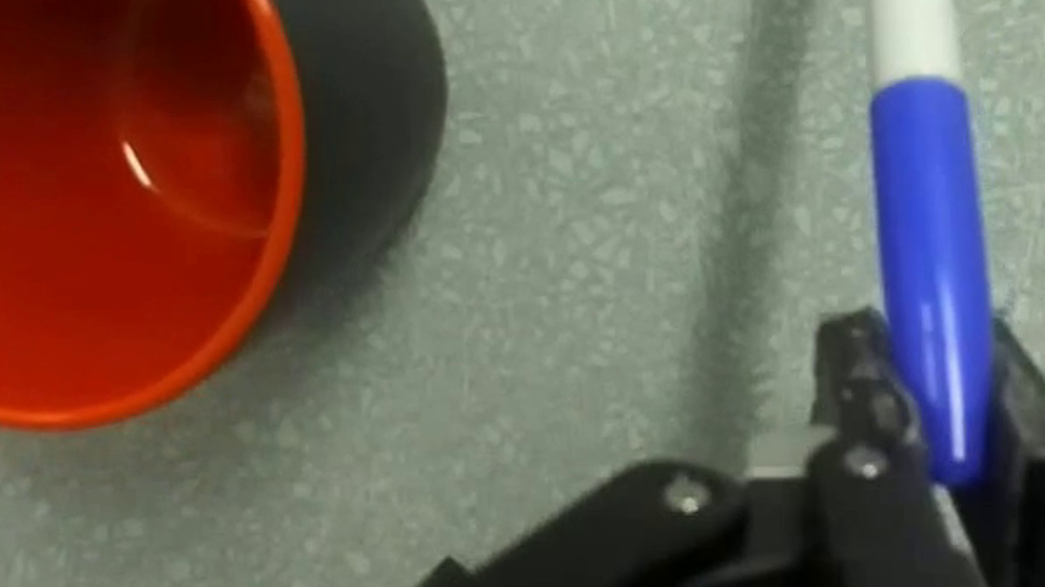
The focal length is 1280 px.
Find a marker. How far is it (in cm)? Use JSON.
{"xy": [922, 115], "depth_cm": 17.0}
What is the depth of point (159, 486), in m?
0.284
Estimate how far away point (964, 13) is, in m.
0.236
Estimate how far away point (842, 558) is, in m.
0.105
